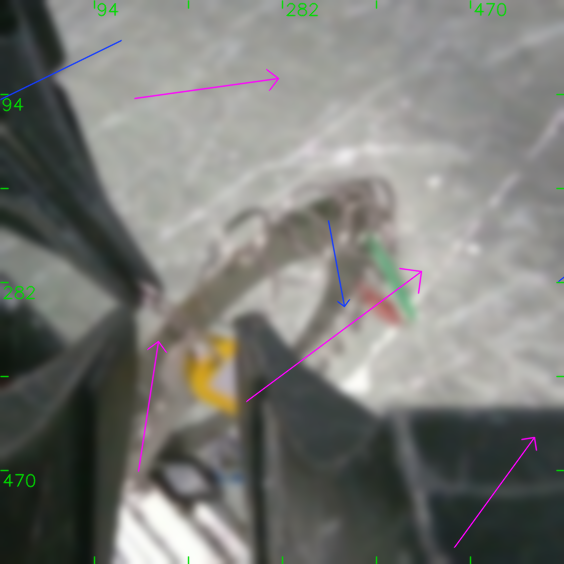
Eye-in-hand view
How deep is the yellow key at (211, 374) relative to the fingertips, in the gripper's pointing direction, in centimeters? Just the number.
0.9
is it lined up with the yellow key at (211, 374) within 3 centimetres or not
no
